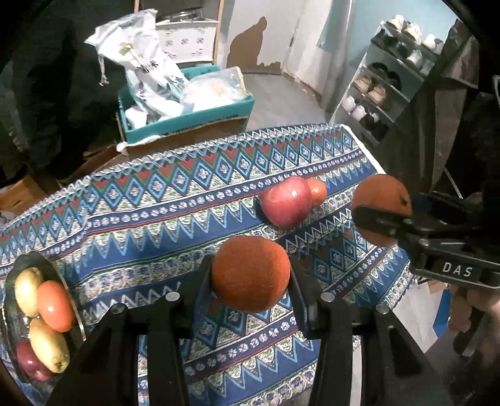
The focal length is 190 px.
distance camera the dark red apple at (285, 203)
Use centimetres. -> 23.6 cm
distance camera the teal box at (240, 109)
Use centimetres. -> 46.2 cm
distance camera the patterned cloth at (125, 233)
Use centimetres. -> 20.9 cm
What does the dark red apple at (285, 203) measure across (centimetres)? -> 6.8 cm
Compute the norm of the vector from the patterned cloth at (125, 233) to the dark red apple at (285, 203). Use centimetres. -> 21.0 cm
